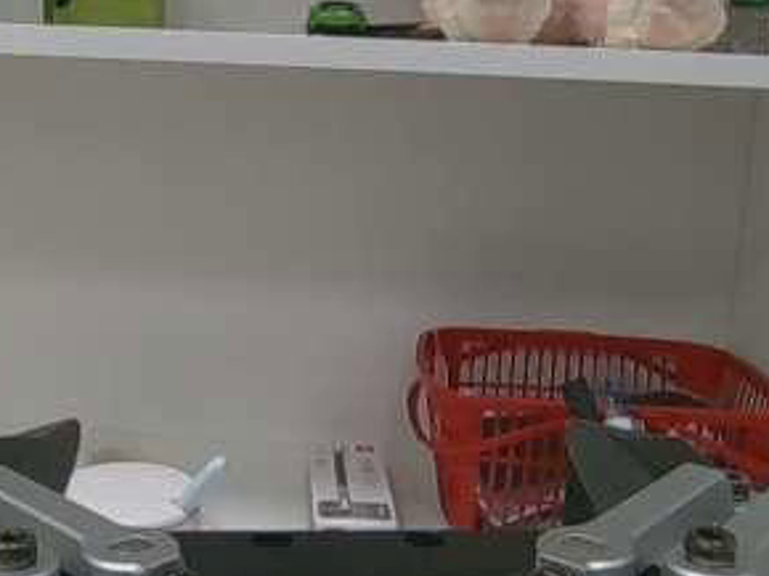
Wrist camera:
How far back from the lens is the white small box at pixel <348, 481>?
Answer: 74.2 centimetres
